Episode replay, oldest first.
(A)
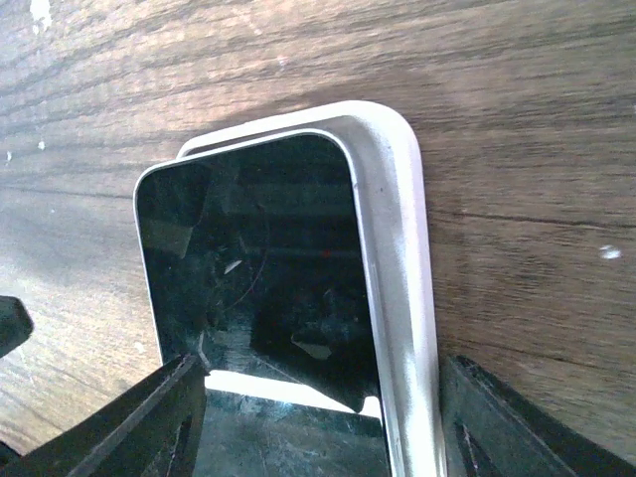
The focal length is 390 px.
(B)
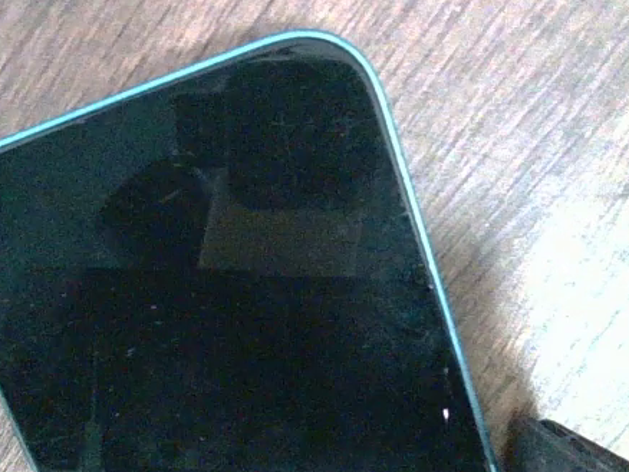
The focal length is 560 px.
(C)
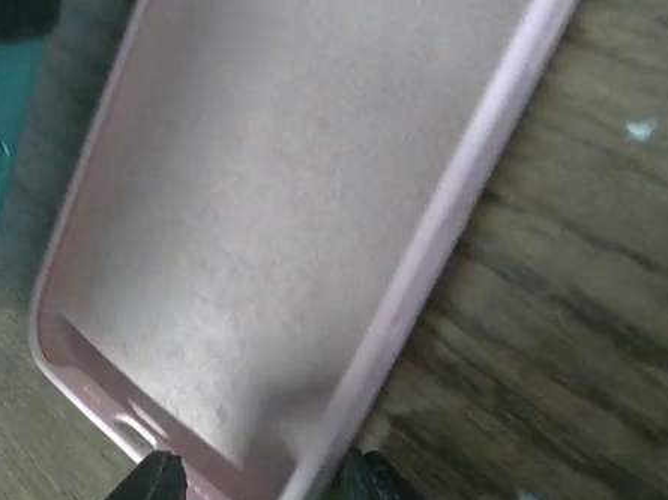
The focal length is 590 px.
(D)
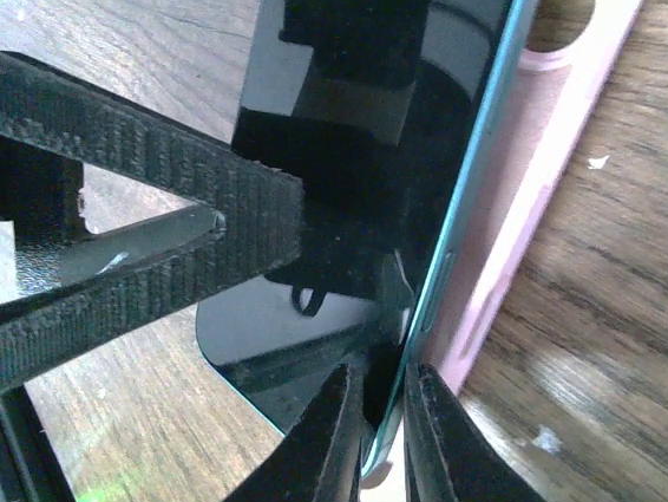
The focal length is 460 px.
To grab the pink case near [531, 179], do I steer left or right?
right
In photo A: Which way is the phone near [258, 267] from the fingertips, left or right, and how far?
left: 1.6 cm
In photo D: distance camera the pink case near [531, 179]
9.2 cm
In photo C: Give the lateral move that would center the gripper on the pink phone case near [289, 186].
right: 0.4 cm
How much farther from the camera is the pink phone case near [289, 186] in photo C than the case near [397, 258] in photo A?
2.2 cm
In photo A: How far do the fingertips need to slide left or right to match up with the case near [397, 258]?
right: 1.6 cm
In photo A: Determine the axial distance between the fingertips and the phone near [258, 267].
1.4 cm
